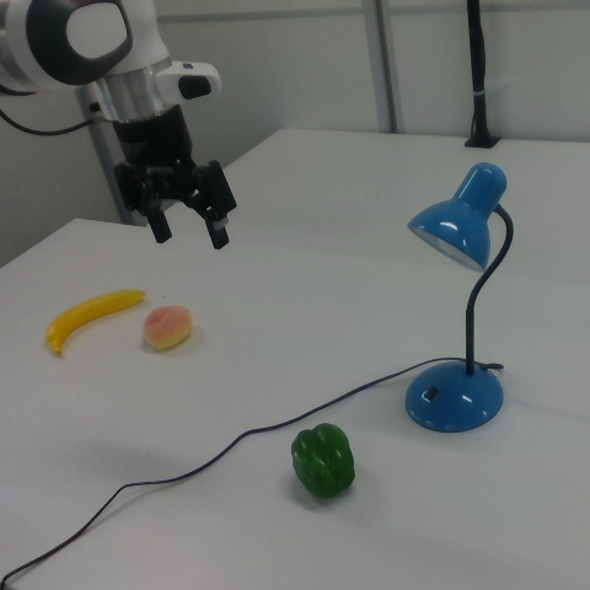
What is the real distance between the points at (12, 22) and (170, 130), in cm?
19.1
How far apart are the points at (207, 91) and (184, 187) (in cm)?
11.2
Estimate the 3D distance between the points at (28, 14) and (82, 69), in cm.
6.1
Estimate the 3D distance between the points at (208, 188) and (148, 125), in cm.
9.0
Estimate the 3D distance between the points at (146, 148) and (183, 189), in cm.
6.3
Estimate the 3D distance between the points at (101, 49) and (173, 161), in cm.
16.1
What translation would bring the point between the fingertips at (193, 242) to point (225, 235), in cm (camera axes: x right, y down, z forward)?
4.6, -0.7, -3.0
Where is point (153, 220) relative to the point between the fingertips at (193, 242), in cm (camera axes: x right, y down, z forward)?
-4.9, -2.7, -0.3
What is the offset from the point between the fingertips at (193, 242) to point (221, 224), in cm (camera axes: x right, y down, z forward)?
4.3, -1.9, -3.8
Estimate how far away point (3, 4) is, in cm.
66.2
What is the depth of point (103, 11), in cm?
69.1
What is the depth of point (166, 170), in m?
0.842
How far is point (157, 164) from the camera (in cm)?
81.6
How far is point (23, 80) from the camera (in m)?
0.689
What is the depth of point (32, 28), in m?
0.649
